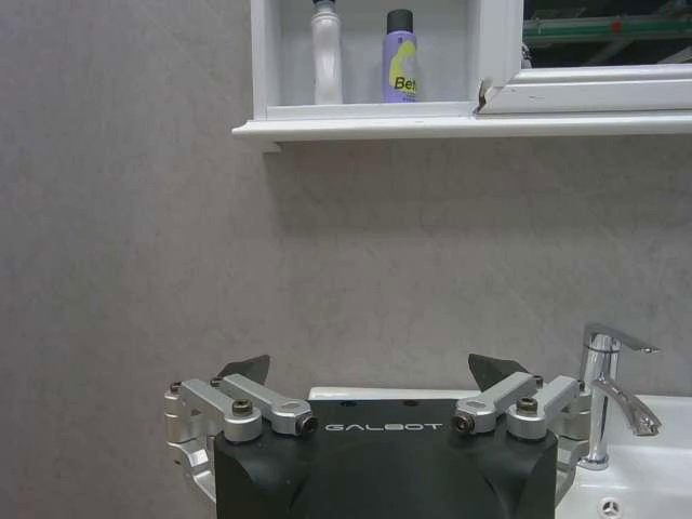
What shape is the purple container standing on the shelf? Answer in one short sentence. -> It is an upright cylinder.
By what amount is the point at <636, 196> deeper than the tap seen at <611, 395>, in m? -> 0.086 metres
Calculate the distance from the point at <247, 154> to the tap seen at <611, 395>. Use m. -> 0.584 metres
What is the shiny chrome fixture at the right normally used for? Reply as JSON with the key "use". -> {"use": "running water into the sink"}
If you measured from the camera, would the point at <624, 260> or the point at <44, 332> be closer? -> the point at <624, 260>
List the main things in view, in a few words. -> Cabinet, two bottles, gripper, tap, sink, wall
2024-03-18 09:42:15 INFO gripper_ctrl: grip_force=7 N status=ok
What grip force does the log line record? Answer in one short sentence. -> The recorded grip force is 7 N.
